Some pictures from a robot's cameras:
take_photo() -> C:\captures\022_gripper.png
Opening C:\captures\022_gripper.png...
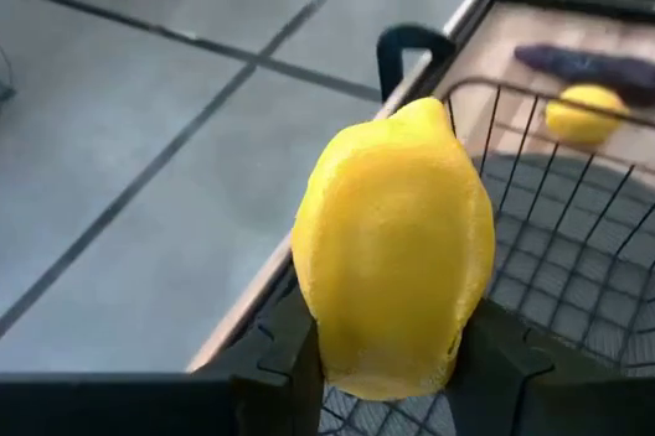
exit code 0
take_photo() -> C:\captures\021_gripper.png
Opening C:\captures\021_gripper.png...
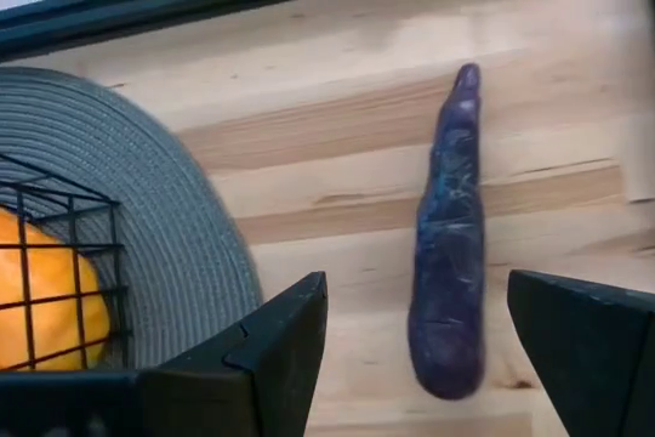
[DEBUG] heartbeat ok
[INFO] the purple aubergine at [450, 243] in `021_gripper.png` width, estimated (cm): 3.2
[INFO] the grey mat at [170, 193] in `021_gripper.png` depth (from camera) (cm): 23.7
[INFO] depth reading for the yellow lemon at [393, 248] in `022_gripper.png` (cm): 8.0
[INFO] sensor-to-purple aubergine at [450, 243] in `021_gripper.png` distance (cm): 18.1
